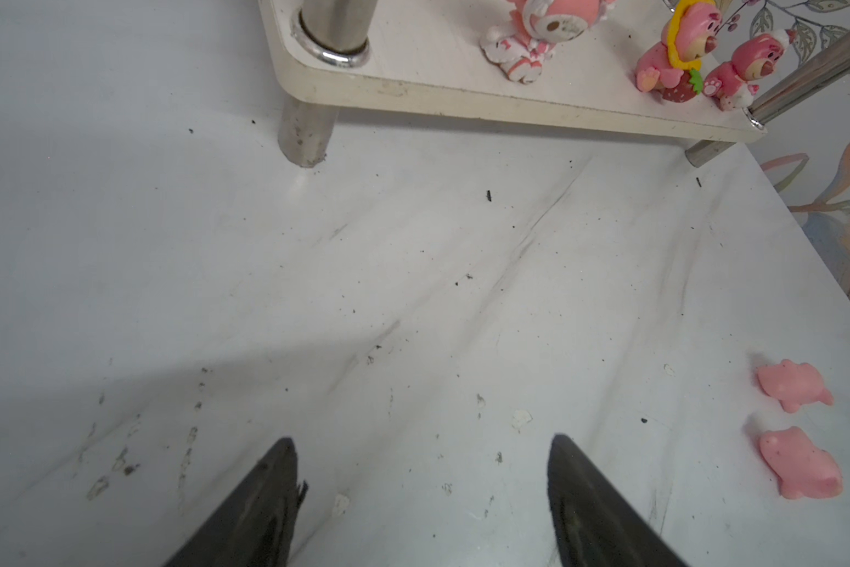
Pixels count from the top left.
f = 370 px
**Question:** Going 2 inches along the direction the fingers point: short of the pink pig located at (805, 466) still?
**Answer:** Yes

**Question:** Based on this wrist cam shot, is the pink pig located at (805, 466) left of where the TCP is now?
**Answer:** No

